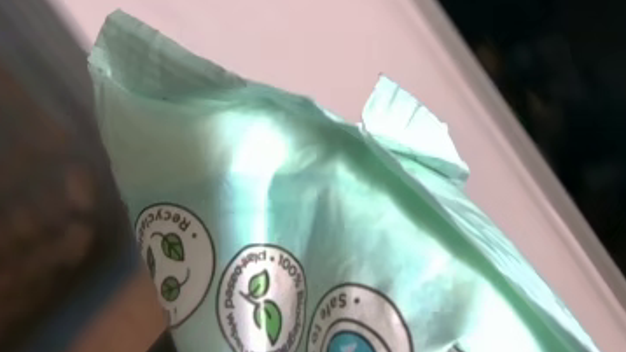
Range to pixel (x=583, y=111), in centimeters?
65.8 cm
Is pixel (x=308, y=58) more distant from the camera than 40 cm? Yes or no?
yes
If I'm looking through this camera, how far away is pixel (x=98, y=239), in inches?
11.8 in
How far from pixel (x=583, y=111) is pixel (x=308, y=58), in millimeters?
324 mm
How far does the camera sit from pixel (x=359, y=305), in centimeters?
7.0 cm
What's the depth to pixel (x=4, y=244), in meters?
0.331 m
